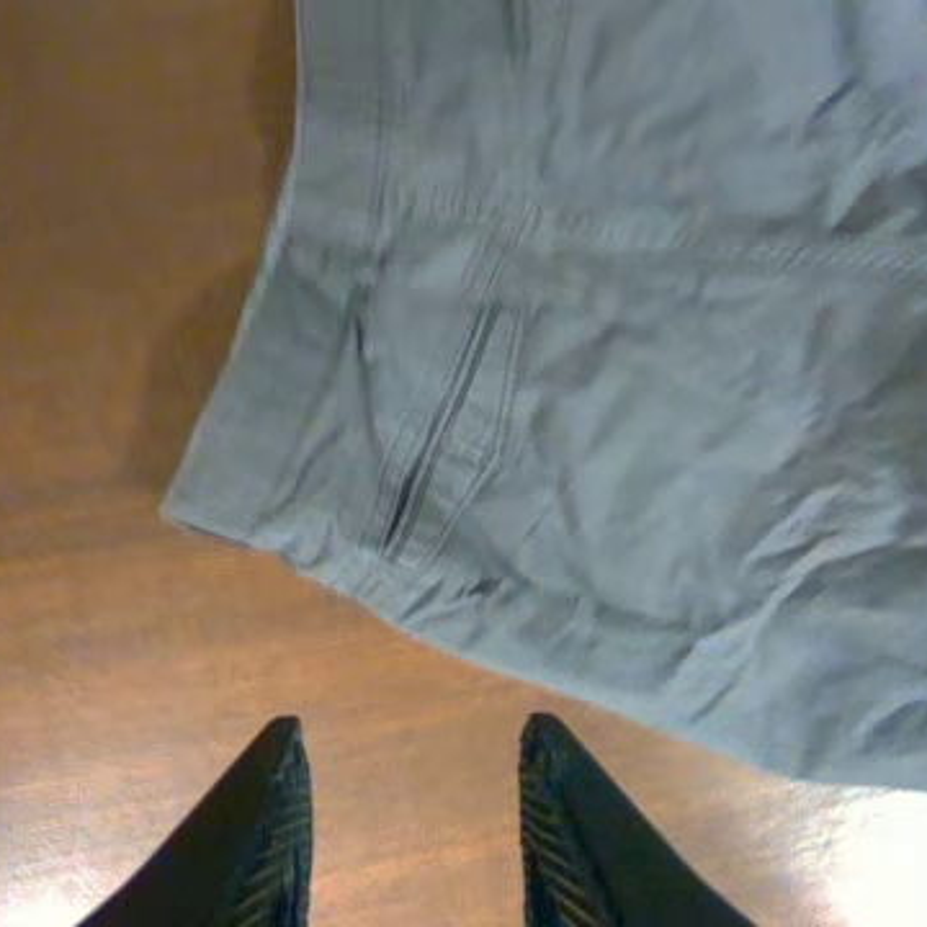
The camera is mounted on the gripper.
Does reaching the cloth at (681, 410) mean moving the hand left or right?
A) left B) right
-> B)
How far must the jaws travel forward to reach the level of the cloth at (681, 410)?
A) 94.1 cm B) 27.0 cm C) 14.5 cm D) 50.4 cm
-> B)
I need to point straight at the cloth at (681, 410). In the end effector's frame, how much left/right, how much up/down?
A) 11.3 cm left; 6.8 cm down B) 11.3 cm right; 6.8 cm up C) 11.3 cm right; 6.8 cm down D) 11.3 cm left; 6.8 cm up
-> C)
